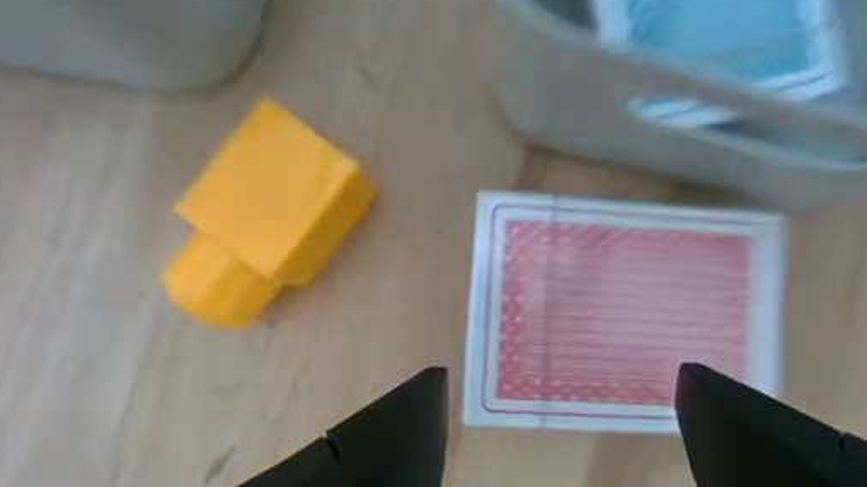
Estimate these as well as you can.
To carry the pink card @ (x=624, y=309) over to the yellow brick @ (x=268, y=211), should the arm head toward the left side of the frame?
yes

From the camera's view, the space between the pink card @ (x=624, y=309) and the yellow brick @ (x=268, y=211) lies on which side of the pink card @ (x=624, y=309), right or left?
left

